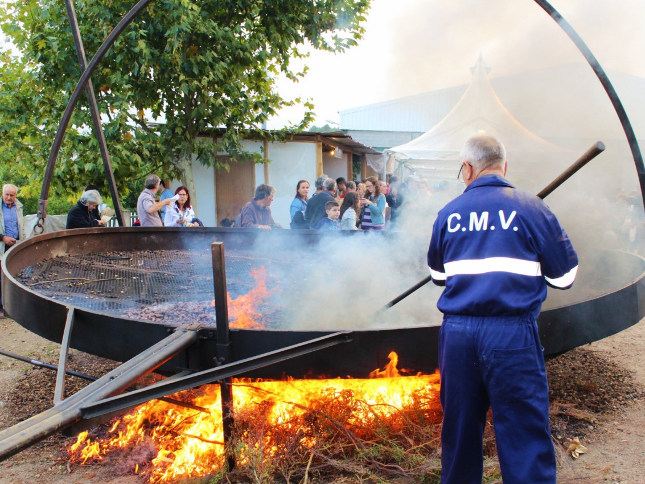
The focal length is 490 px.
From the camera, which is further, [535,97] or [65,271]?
[535,97]

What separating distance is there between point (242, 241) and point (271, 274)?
42.6 inches

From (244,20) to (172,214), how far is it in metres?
3.77

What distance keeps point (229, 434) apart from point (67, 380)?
237 centimetres

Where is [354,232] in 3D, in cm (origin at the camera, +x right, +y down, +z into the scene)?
(33, -10, 508)

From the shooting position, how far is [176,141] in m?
8.65

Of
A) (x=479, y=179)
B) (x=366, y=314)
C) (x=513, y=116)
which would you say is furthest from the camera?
(x=513, y=116)

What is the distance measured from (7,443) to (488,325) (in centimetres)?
169

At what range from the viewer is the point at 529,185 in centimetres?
713

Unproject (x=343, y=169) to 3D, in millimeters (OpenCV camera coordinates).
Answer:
(715, -2453, 16701)

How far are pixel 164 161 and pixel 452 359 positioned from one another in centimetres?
772

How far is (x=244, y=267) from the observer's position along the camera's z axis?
445 centimetres

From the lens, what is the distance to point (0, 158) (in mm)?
9993

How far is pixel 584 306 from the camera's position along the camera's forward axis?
268 cm

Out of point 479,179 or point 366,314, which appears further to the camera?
point 366,314

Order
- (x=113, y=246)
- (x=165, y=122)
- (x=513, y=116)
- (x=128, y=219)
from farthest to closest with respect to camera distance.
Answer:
(x=128, y=219) > (x=513, y=116) > (x=165, y=122) > (x=113, y=246)

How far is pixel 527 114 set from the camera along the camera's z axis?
8.19 metres

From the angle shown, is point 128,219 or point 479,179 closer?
point 479,179

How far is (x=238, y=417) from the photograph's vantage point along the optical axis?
2.73 m

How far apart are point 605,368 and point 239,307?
10.4ft

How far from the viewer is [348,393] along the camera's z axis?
2.84m

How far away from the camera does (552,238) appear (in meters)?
1.98

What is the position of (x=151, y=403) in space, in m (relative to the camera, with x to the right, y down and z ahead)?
(-1.11, 1.05, 3.15)
